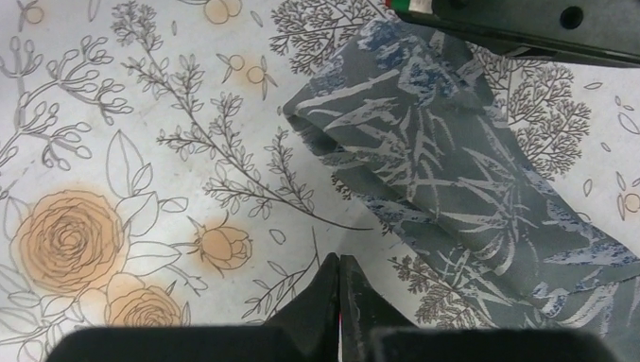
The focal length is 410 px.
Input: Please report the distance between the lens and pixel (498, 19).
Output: Measured from the camera, pixel (498, 19) is 3.0 in away.
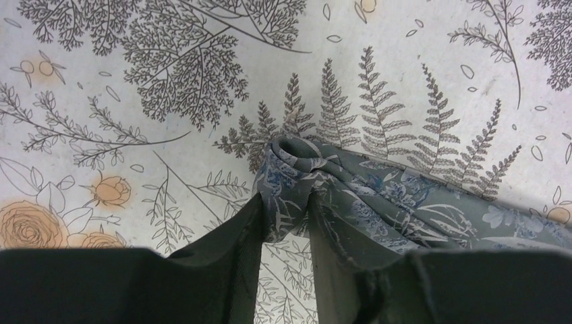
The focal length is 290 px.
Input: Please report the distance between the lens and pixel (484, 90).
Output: Measured from the camera, pixel (484, 90) is 5.7 in away.
